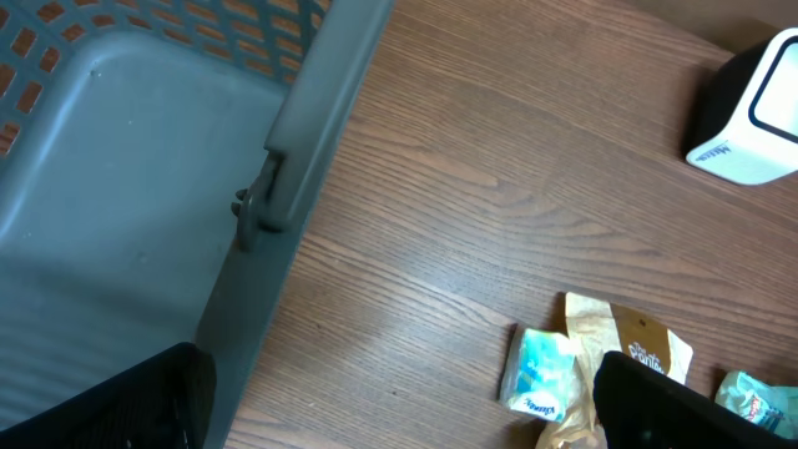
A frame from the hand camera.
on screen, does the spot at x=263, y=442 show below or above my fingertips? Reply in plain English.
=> The spot at x=263, y=442 appears below the fingertips in the photo.
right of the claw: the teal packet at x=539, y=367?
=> Yes.
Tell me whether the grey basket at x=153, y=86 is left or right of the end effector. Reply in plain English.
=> From the hand's current position, the grey basket at x=153, y=86 is to the left.
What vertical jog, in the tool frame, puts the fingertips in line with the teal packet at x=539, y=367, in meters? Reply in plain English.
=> For the arm to point straight at the teal packet at x=539, y=367, its up/down shift in the gripper frame is 0.193 m down.
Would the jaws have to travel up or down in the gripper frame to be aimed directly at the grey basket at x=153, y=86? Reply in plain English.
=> In the gripper's own frame, pointing straight at the grey basket at x=153, y=86 requires the gripper to move up.
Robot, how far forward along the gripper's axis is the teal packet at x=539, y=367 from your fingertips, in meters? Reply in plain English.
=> Depth-wise, along the approach, the teal packet at x=539, y=367 lies in front of the fingers by 0.192 m.
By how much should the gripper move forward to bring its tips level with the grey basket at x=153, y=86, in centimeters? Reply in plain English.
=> The along-axis distance from the fingertips to the grey basket at x=153, y=86 works out to 29.5 cm.
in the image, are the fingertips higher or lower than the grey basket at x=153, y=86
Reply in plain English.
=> In the image, the fingertips appear lower than the grey basket at x=153, y=86.
